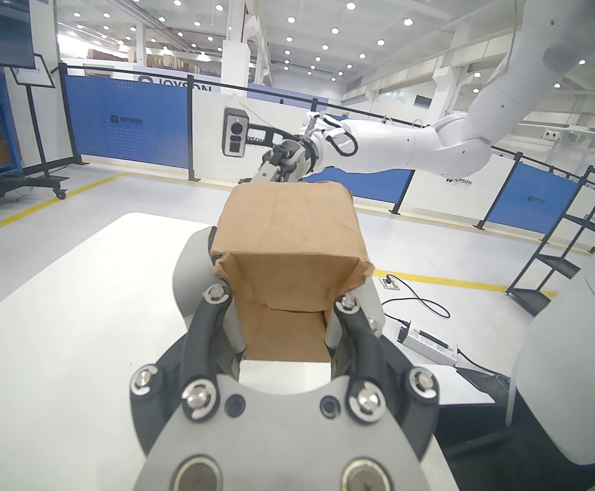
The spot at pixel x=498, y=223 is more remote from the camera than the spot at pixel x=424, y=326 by 2.0 metres.
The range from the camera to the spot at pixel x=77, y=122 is 2.5 metres.
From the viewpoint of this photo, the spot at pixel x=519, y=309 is 1.6 metres away.
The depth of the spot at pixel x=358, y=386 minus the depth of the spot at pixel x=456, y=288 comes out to -1.6 metres.
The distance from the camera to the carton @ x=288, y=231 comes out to 0.1 metres.
